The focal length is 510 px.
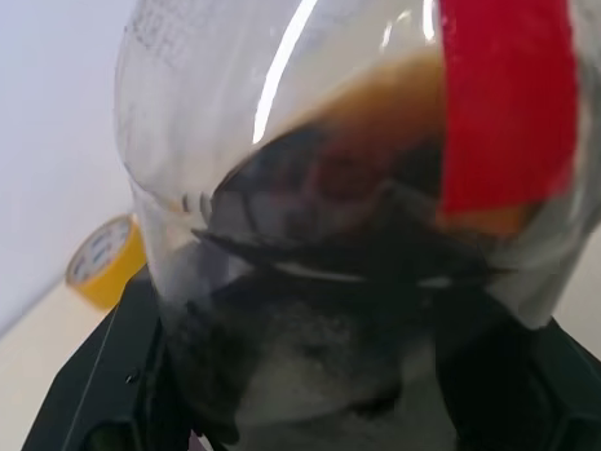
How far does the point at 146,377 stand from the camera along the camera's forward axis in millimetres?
65

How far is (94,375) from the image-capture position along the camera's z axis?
6.5 centimetres

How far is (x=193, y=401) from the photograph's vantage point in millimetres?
69

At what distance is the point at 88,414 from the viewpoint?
0.06m

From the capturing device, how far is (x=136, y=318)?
71mm
